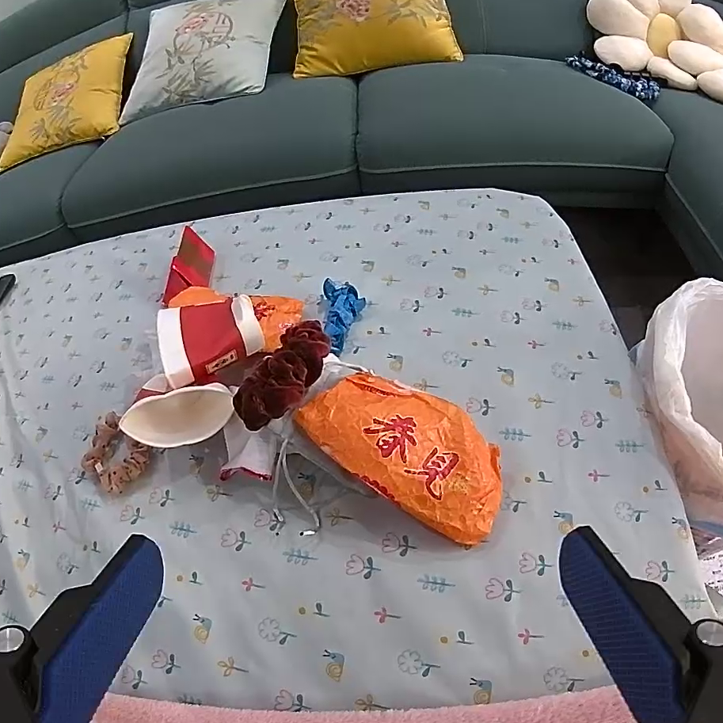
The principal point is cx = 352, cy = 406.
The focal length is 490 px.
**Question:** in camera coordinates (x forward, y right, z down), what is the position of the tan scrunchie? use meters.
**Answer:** (0.374, -0.205, 0.074)

